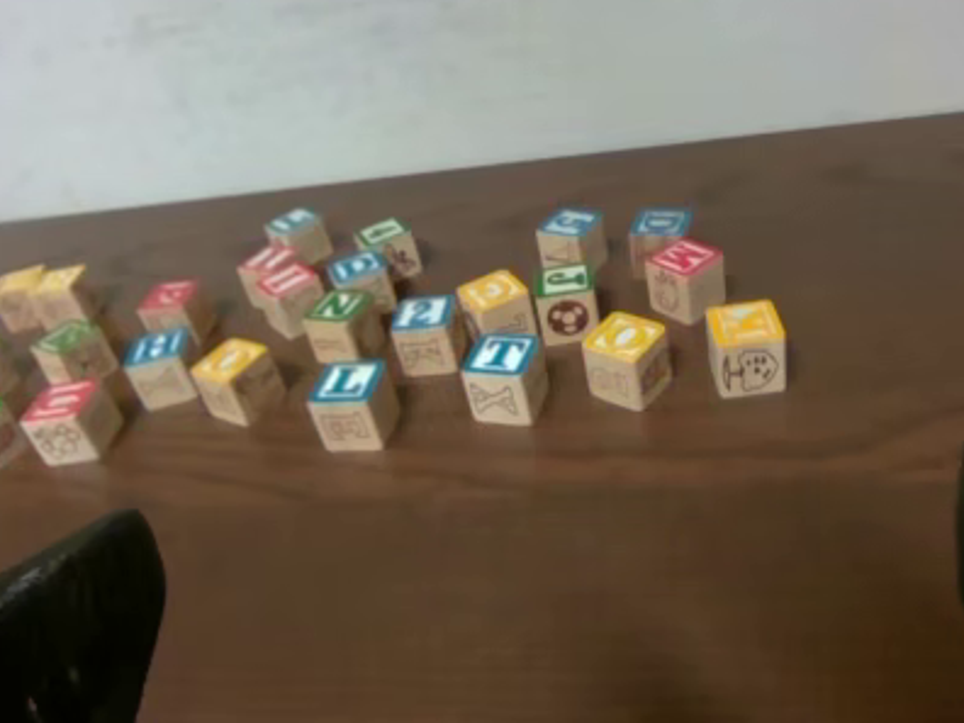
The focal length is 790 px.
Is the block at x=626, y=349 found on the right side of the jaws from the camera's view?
Yes
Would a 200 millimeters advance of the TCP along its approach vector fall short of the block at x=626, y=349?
Yes
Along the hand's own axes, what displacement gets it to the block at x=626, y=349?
Right 37 millimeters, down 103 millimeters, forward 237 millimeters
